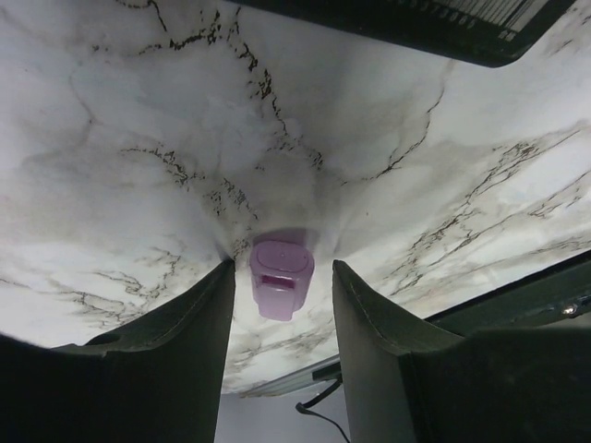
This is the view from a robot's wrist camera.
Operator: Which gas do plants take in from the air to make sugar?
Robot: Carbon dioxide
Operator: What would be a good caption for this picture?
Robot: A gripper's dark fingers reach toward a small purple object on a countertop.
Operator: Find the distance between the point at (229, 183) and the camera.
Robot: roughly 0.102 meters
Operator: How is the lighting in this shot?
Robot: The scene is rather dim, with soft shadows and a brighter patch of surface toward the right.
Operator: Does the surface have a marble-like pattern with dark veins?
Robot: Yes, it does.
Operator: how far away is the point at (422, 249) from the camera in this shot
Robot: roughly 0.158 meters
Operator: Camera-to-point at (298, 77) range?
Robot: roughly 0.074 meters
Operator: If I'm looking through this camera, how far away is the light purple pen cap near (280, 275)?
Robot: roughly 0.132 meters
